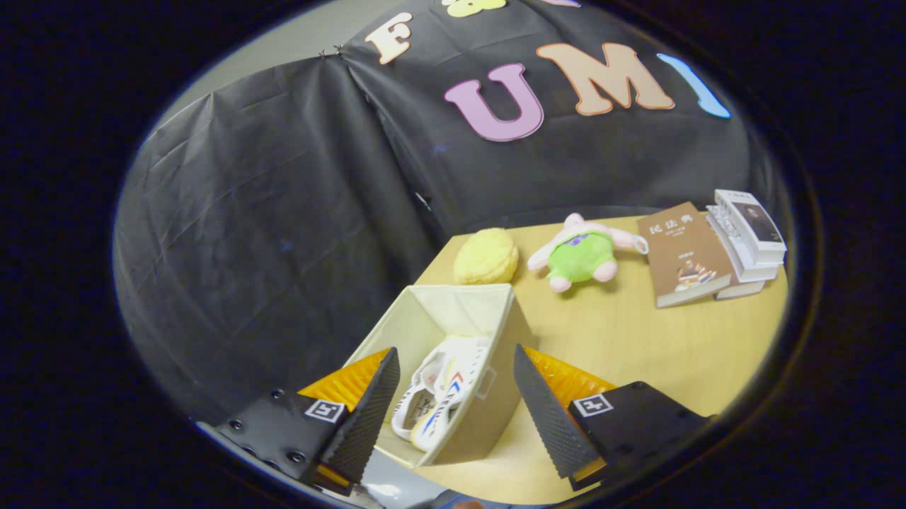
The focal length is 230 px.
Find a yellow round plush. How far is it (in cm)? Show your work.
Location: (485, 262)
Edges: (456, 256), (518, 256)
Size in the image = 518 − 456 = 62 px
Actual size ≈ 14.5 cm
Distance = focal length × actual size / size in the image = 230 × 14.5 / 62 = 53.8 cm
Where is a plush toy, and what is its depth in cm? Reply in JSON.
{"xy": [577, 255], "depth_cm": 38.3}
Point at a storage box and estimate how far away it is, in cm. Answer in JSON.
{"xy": [439, 312], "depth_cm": 39.0}
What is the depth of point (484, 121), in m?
0.656
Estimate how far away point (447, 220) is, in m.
1.019
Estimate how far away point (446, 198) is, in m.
0.948
